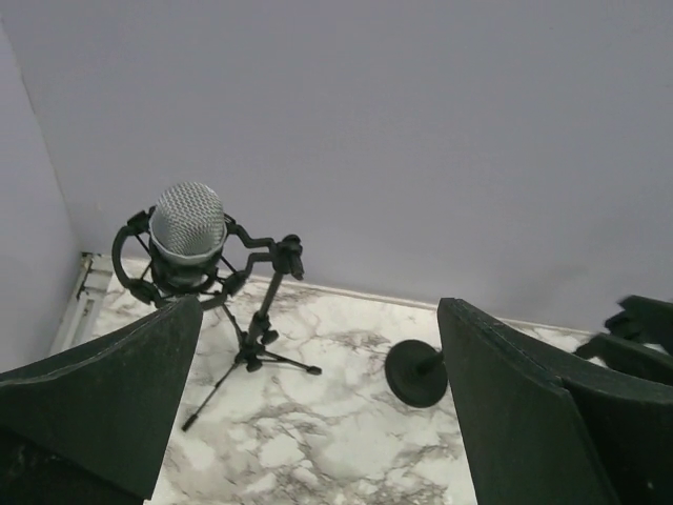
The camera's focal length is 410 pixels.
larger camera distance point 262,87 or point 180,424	Point 180,424.
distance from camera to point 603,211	56.0 cm.
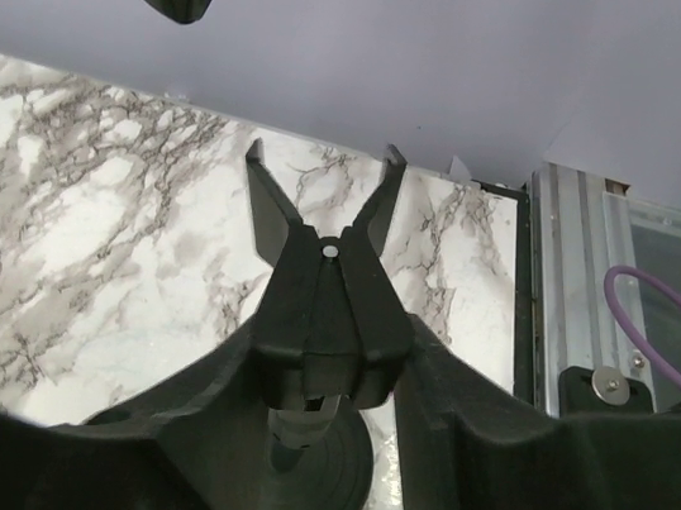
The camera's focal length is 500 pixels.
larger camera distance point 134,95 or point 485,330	Point 134,95.
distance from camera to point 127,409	8.0 cm.
